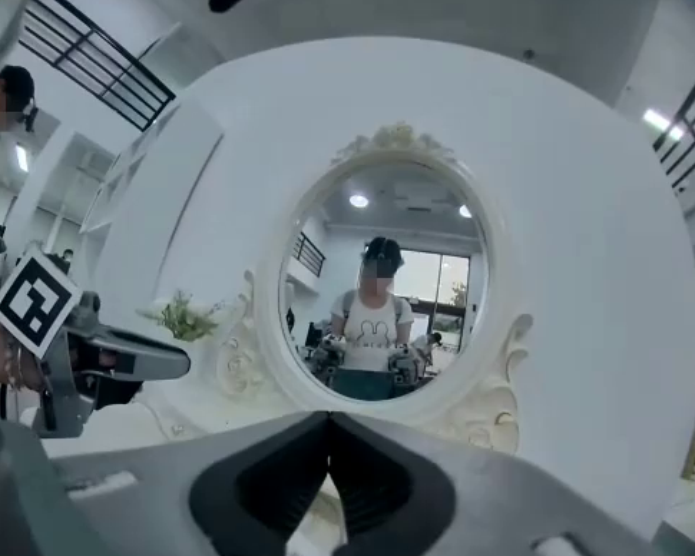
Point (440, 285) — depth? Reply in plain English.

Approximately 44.0 cm.

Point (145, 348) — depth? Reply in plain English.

The depth is 15.0 cm.

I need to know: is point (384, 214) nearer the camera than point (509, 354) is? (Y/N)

N

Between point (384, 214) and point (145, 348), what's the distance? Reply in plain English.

They're about 52.9 cm apart.

